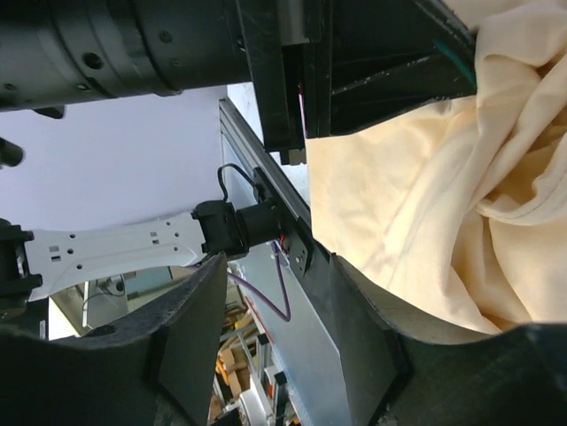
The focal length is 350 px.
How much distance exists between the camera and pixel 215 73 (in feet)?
0.39

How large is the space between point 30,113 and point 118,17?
621 mm

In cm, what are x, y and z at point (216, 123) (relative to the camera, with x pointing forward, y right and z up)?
(76.1, -14.3, 19.8)

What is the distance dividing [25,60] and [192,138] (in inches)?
26.42

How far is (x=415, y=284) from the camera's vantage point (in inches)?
8.30

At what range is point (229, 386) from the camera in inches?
126.63

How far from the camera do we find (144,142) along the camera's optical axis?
71.5 centimetres

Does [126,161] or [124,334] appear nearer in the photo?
[124,334]

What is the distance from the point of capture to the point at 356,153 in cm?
27.7

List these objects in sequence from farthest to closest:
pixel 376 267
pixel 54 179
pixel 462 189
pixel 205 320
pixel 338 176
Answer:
pixel 54 179, pixel 338 176, pixel 376 267, pixel 462 189, pixel 205 320

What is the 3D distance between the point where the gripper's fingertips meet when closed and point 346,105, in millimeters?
75

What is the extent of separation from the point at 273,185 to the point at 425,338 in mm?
497

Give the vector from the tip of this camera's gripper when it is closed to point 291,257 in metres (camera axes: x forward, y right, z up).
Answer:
(0.408, 0.017, -0.050)

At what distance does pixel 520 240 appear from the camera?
0.536 feet

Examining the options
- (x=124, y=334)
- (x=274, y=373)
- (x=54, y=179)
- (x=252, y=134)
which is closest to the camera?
(x=124, y=334)

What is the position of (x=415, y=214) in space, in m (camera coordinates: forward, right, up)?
(0.213, 0.082, 0.000)

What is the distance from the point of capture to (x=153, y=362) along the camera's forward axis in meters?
0.07

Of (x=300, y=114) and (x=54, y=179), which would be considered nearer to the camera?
(x=300, y=114)

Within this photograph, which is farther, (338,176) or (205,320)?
(338,176)

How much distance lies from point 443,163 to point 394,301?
0.365ft

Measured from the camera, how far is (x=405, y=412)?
2.57 inches

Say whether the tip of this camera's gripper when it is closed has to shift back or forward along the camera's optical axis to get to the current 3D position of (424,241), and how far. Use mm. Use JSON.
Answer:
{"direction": "forward", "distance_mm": 45}

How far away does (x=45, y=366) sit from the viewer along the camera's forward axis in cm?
4.1

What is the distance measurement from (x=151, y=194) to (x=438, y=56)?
763 millimetres

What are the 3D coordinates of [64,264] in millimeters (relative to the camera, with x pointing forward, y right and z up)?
(355, -225, -53)

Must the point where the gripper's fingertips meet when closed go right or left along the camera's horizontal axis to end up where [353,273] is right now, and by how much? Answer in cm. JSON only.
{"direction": "right", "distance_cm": 2.7}

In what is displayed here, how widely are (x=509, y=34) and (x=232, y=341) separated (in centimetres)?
368.3
